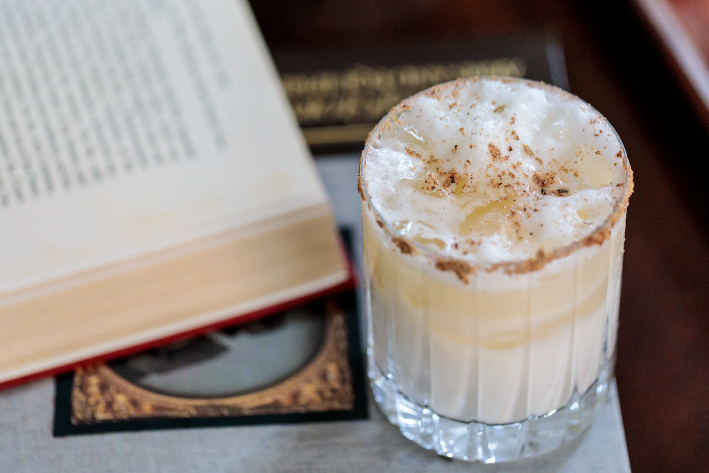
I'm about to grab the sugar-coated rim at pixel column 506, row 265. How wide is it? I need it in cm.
7.7cm
